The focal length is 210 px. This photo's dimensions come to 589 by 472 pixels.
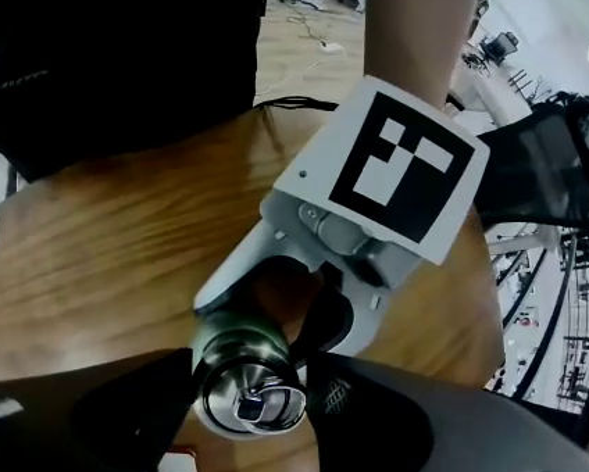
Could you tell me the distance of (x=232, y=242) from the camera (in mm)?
212

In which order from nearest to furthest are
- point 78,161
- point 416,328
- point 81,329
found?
1. point 81,329
2. point 78,161
3. point 416,328

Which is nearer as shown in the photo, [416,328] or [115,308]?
[115,308]

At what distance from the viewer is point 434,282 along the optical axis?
294 millimetres

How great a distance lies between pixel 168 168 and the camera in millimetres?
207

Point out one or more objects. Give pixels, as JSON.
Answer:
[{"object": "lid", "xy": [249, 389]}]

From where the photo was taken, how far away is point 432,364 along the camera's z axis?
0.266 metres

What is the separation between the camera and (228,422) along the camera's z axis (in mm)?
74

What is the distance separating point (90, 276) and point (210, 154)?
0.641 ft

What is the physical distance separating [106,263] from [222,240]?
131mm

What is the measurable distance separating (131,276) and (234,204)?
0.136m

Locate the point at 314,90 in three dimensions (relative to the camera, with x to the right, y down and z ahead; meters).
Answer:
(0.136, -0.798, 1.055)

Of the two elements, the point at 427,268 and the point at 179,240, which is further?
the point at 427,268

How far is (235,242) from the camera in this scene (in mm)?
213

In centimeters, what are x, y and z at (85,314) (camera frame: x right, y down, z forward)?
(-21.7, 8.1, 14.3)

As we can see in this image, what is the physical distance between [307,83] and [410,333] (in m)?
1.275

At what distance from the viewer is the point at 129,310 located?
0.532 feet

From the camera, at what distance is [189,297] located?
185mm
